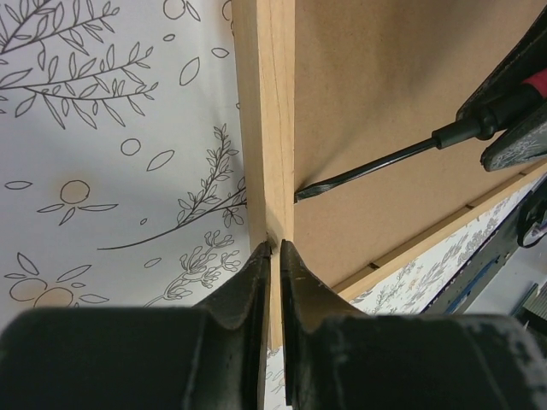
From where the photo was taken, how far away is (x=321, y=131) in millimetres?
150

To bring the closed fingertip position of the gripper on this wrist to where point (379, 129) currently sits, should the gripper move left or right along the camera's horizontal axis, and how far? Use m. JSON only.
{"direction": "right", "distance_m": 0.054}

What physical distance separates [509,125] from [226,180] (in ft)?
0.399

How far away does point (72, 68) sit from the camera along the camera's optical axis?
0.302 ft

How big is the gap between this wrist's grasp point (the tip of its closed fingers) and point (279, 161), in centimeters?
4.1

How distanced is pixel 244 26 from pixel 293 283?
3.29 inches

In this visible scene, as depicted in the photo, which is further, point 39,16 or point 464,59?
point 464,59

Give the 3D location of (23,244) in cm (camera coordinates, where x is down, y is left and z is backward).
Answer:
(1.2, 8.0, -10.3)

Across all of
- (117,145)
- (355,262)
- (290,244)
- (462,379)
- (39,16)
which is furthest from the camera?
(355,262)

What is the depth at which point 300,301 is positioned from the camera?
0.081 meters

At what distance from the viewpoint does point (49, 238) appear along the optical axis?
4.22 inches

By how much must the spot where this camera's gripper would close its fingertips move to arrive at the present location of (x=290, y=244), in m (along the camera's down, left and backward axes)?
(-0.004, -0.007, 0.012)

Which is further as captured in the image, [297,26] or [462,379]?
[297,26]

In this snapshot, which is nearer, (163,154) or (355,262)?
(163,154)

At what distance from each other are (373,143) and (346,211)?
0.040 metres

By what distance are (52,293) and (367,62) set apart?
0.510 feet

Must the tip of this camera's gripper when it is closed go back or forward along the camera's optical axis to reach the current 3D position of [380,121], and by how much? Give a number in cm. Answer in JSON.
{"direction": "forward", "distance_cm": 2.3}

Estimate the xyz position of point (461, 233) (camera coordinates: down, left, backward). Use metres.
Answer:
(0.028, -0.186, -0.338)

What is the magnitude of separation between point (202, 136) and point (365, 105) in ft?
0.269

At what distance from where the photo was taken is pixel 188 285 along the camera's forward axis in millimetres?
151

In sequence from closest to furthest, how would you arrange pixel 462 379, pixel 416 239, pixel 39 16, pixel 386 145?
pixel 462 379
pixel 39 16
pixel 386 145
pixel 416 239

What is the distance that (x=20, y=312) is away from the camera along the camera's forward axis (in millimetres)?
111

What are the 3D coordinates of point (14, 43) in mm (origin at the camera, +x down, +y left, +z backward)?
(-41, 66, -83)

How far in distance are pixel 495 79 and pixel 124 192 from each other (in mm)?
160

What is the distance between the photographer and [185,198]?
131 millimetres

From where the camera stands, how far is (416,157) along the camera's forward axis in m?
0.212

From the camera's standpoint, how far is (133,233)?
12.4cm
